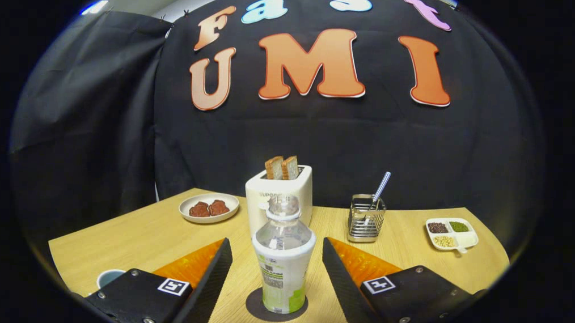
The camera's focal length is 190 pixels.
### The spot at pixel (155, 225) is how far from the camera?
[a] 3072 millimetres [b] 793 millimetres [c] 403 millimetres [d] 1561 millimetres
[c]

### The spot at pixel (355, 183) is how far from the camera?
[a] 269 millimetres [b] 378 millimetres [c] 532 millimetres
[c]

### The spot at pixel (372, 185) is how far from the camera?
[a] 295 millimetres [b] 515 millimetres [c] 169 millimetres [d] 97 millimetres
[b]

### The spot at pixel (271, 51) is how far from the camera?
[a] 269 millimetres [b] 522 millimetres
[b]

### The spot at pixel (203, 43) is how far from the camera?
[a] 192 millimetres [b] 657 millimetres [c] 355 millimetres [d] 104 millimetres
[b]

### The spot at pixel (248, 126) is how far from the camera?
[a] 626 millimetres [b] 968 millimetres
[a]

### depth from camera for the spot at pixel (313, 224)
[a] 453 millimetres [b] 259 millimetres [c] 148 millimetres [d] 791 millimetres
[a]

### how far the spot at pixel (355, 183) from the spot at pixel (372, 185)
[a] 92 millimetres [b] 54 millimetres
[b]

